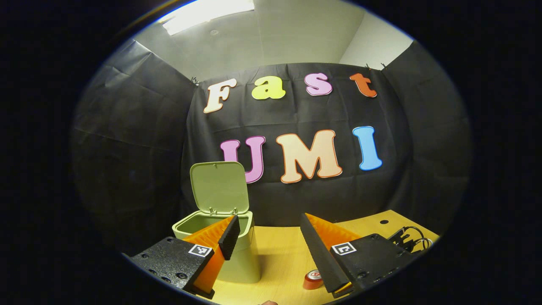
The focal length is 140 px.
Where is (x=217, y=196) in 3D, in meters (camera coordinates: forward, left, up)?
(0.399, 0.172, -0.155)

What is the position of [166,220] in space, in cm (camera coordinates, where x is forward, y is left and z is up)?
(56.6, 65.8, -46.8)

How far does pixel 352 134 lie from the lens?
2.189 feet

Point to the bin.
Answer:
(243, 258)

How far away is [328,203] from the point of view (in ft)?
2.202

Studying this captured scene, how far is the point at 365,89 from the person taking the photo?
2.184 feet

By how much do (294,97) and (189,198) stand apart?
1073 millimetres

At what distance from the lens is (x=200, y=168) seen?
0.391m

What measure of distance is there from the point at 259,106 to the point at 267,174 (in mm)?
475

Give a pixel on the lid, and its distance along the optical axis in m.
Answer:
(219, 187), 0.398 m

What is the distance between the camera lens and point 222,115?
83.7 centimetres

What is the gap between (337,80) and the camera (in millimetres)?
715

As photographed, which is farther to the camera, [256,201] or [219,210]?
[256,201]

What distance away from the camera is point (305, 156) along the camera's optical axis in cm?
71.2

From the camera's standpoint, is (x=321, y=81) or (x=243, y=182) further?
(x=321, y=81)

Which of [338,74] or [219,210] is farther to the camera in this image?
[338,74]

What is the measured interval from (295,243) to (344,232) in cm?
58.3

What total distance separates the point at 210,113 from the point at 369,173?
112.2 centimetres

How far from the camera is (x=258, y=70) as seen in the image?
84.5 cm
